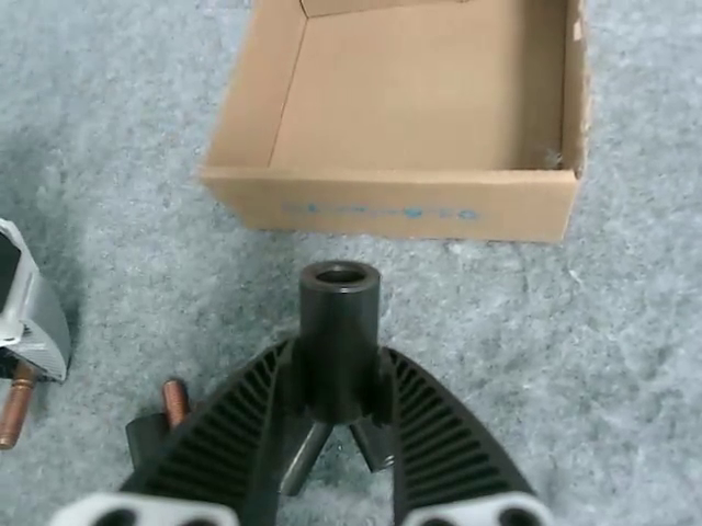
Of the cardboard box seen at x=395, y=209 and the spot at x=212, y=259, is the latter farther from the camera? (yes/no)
yes
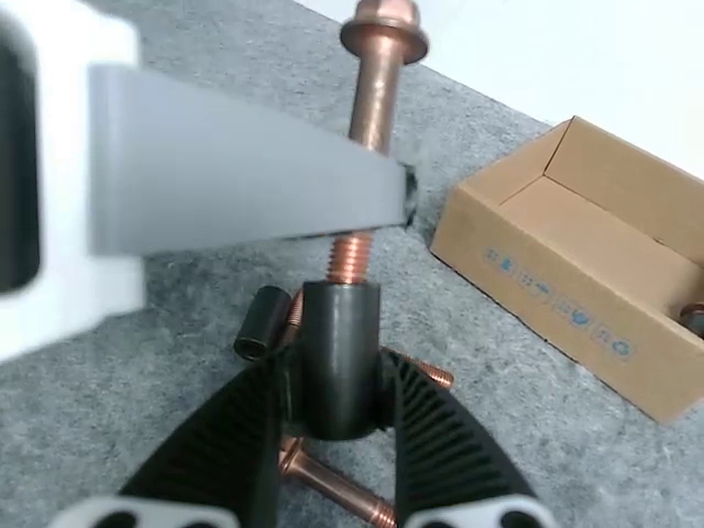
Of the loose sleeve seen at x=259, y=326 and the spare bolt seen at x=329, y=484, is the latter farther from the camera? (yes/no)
no
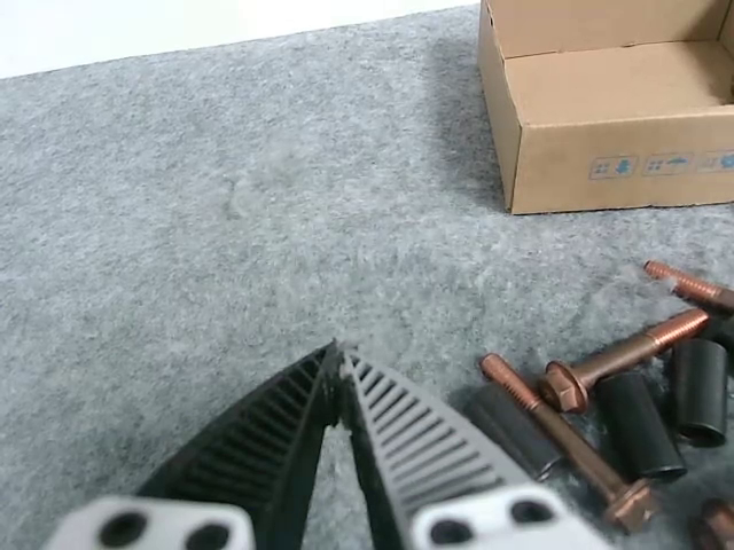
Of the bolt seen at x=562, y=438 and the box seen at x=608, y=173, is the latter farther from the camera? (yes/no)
yes
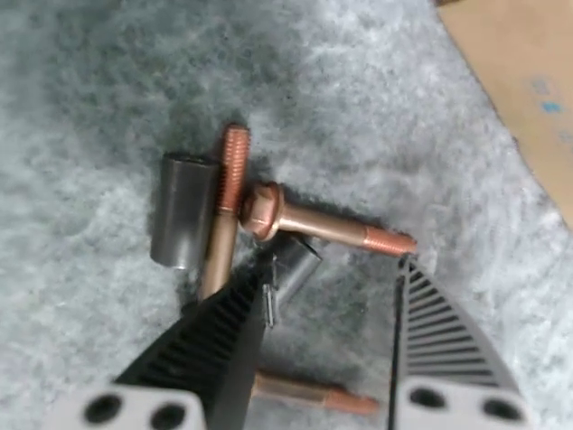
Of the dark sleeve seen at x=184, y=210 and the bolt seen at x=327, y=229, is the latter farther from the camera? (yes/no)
yes
